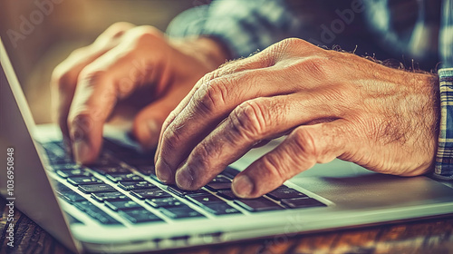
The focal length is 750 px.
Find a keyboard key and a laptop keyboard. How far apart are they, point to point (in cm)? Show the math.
Keyboard key: pixel (257, 204), depth ≈ 41.6 cm
Laptop keyboard: pixel (150, 193), depth ≈ 43.5 cm
Difference across the image ≈ 6.2 cm
Depth difference = 43.5 - 41.6 = 1.9 cm
Distance = √(difference across the image² + depth difference²) = √(6.2² + 1.9²) = 6.5 cm
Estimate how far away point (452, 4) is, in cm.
63.1
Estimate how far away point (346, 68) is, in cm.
50.5
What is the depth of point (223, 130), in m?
0.453
